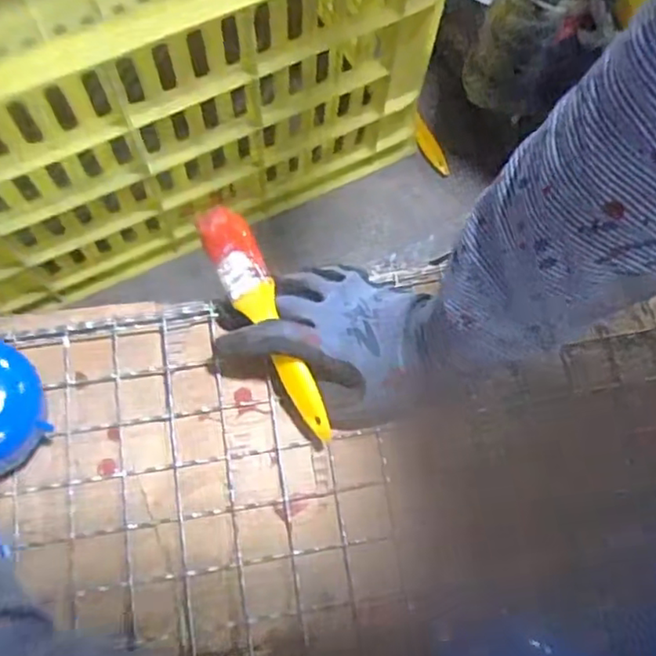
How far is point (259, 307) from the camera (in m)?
0.422
